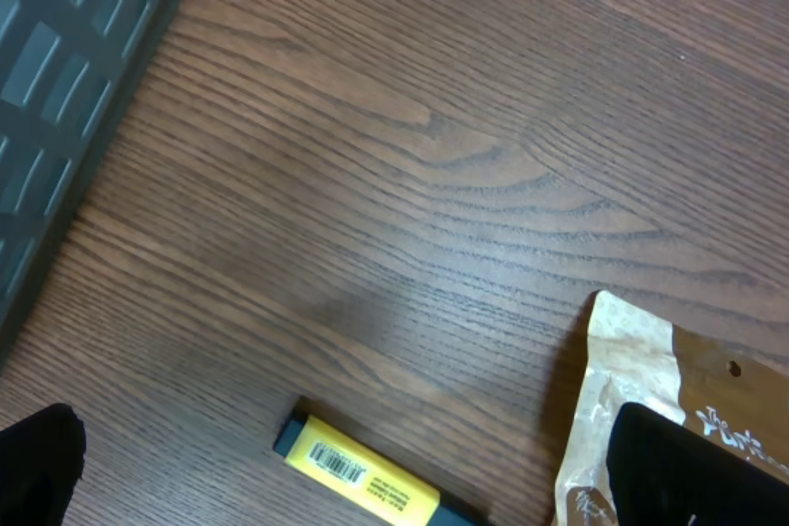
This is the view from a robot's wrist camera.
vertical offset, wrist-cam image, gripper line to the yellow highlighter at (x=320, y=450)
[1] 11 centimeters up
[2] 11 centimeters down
[2] 11 centimeters down
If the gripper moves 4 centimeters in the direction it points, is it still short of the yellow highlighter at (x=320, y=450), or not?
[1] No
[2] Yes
[2] Yes
